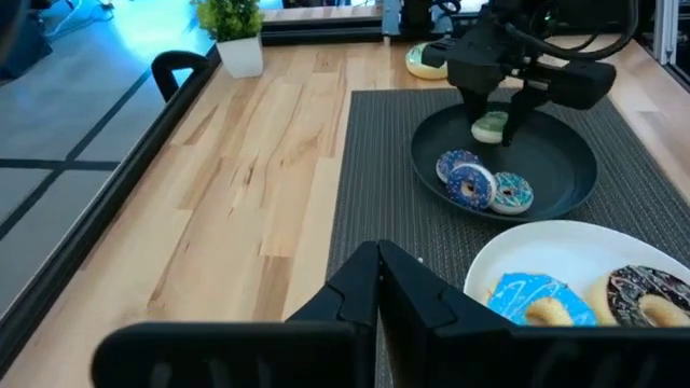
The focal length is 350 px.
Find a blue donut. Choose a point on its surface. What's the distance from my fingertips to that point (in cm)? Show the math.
Where the fingertips would meet: pixel (379, 258), depth ≈ 11.0 cm
Blue donut: pixel (470, 178), depth ≈ 33.6 cm
Forward = object depth - fingertip depth = 33.6 - 11.0 = 22.6 cm
Right of the fingertips ≈ 10.8 cm
Down from the fingertips ≈ -3.8 cm
Distance = sqrt(forward^2 + right^2 + down^2) = sqrt(22.6^2 + 10.8^2 + (-3.8)^2) = 25.3 cm
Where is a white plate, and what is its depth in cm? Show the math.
Location: (574, 251)
Edges: (473, 264), (661, 252)
Apparent size = sqrt((661 - 473)^2 + (264 - 252)^2) = 188 px
True size ≈ 15.6 cm
Distance from the camera = focal length * true size / apparent size = 350 * 15.6 / 188 = 29.0 cm
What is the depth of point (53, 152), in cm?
196.7
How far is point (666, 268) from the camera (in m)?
0.282
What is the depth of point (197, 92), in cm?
57.8
